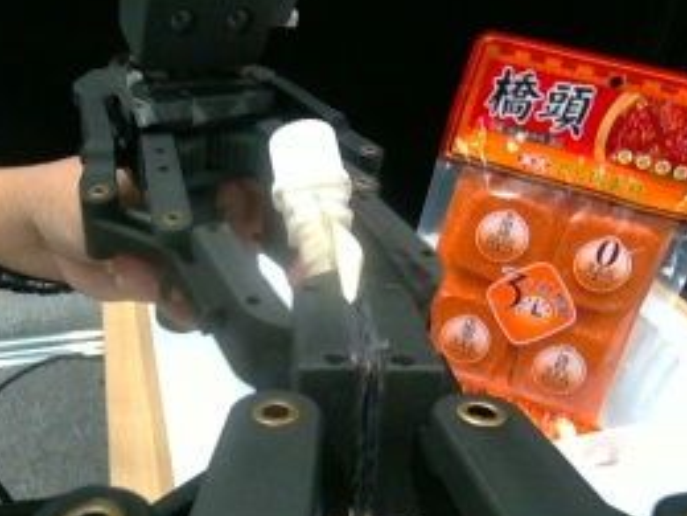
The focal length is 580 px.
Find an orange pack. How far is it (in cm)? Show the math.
Pixel: (577, 194)
Opposite edges: (426, 205), (686, 273)
Span in the image = sqrt((686 - 426)^2 + (273 - 205)^2) = 269 px
Real span: about 18.0 cm
Distance = focal length * real span / span in the image = 580 * 18.0 / 269 = 38.8 cm
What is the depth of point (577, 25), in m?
1.208
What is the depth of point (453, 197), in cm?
41.5
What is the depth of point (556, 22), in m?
1.189
